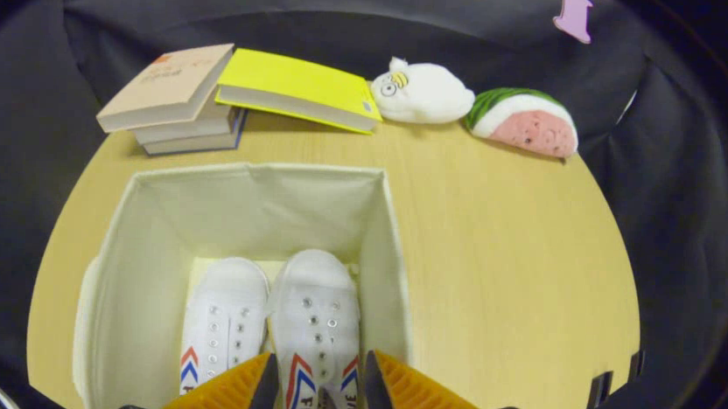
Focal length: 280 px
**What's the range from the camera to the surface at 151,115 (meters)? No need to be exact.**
0.27

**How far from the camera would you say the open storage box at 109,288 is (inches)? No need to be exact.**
5

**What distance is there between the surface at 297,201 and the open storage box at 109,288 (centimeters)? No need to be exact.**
16

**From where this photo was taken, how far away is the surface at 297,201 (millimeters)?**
209

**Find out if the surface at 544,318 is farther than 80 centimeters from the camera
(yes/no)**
No

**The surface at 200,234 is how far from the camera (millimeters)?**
230

